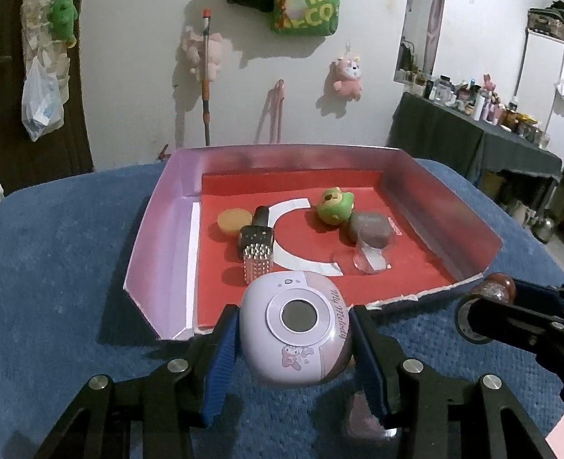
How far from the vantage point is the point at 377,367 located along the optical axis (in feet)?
0.245

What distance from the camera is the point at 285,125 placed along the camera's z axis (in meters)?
1.473

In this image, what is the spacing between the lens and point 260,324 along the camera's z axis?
0.100 meters

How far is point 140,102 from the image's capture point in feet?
3.948

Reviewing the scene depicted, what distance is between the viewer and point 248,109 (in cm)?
137.0

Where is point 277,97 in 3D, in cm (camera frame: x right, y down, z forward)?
(-2.9, -68.4, 133.3)

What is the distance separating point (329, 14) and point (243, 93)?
59.7 centimetres

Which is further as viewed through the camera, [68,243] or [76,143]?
[76,143]

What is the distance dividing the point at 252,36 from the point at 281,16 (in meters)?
0.209

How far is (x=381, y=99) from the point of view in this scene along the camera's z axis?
4.842 ft

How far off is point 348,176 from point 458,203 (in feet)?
0.524

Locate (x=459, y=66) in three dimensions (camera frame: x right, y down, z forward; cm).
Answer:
(119.8, -113.7, 137.2)

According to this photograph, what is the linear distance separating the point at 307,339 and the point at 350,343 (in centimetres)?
1.9

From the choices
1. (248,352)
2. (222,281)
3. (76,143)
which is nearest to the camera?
(248,352)

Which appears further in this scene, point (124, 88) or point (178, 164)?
point (124, 88)

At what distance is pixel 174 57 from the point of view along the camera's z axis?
111.0 centimetres

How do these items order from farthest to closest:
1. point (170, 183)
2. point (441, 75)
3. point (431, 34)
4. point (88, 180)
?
point (441, 75), point (431, 34), point (88, 180), point (170, 183)

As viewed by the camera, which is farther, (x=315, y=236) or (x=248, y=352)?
(x=315, y=236)

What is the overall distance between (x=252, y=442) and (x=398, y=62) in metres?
1.804

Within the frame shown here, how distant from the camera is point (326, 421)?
0.492 feet

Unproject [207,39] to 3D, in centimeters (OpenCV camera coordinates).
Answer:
(-34.4, -85.9, 101.3)

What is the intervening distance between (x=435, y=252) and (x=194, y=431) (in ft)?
0.991

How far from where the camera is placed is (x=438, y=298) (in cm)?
22.3
